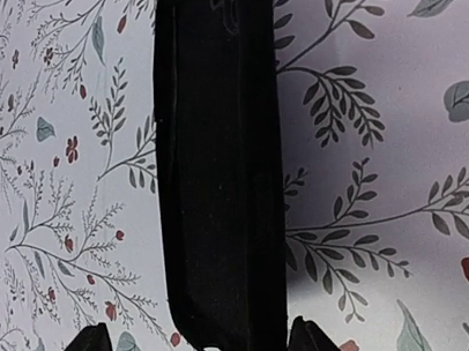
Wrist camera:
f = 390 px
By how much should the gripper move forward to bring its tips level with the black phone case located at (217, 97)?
around 6.2 centimeters
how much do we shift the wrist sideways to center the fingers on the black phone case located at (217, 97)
0.7 centimeters to the right
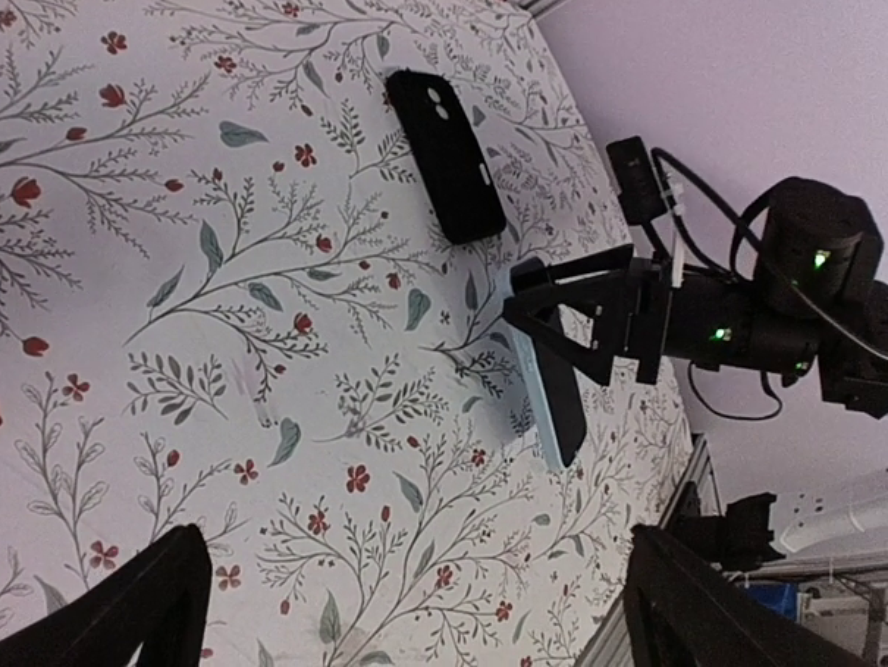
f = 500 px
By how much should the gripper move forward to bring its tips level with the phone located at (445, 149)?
around 35.3 centimeters
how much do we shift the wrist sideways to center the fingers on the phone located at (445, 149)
2.4 centimeters to the right
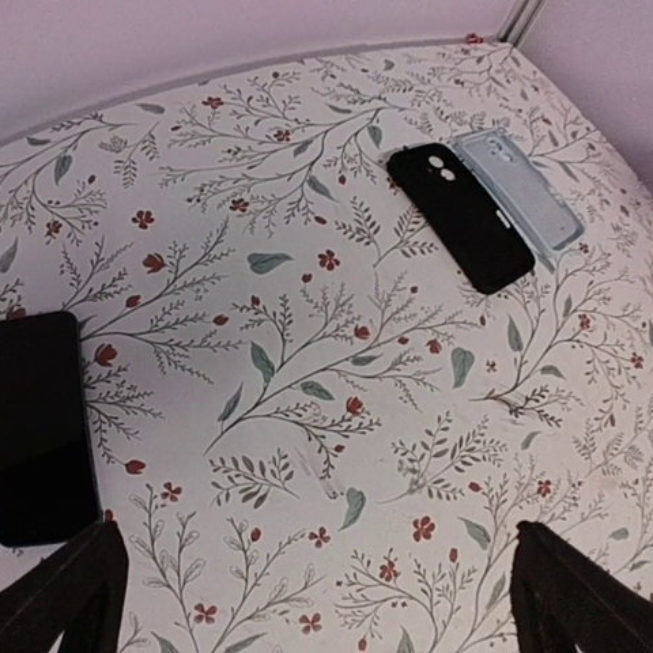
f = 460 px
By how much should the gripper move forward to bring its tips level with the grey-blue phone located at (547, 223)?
around 34.7 centimeters
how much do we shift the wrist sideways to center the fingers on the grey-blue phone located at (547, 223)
22.4 centimeters to the right
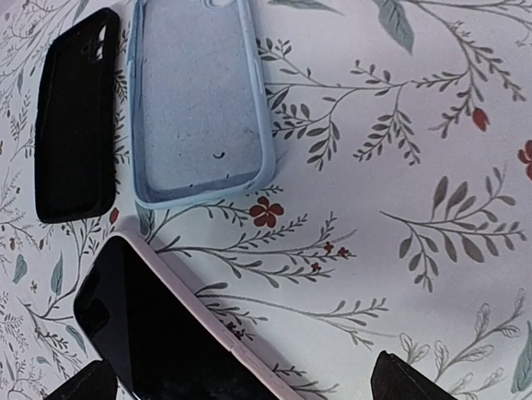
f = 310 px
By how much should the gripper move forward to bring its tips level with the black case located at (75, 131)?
around 13.1 centimeters
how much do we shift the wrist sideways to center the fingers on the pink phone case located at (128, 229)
6.3 centimeters to the left
